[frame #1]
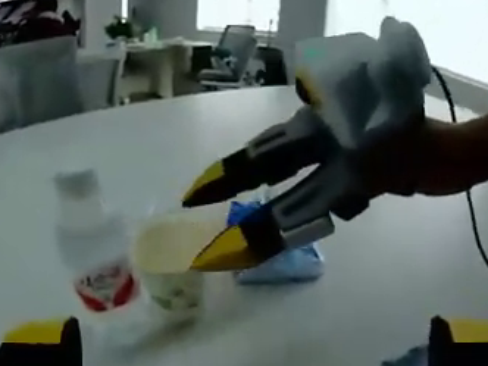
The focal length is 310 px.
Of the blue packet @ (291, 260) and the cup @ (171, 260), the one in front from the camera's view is the cup.
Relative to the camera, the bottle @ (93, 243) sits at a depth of 202 mm.
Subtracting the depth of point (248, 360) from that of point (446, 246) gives 109 mm.
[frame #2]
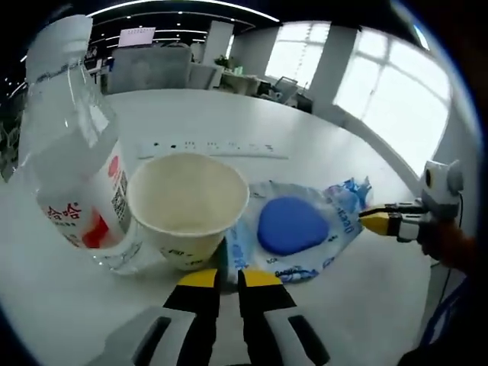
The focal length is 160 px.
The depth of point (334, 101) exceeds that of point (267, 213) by 1894 mm.
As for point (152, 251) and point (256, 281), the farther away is point (152, 251).
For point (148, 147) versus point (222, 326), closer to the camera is point (222, 326).
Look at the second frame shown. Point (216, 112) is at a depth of 402 mm.
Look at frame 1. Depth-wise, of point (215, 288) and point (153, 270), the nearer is point (153, 270).
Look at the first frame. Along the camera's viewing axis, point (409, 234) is 387 mm out.
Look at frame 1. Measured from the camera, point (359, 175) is 196 mm away.
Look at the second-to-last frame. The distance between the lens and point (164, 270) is 248 mm.
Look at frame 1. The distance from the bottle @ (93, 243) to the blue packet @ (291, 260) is 220 mm.
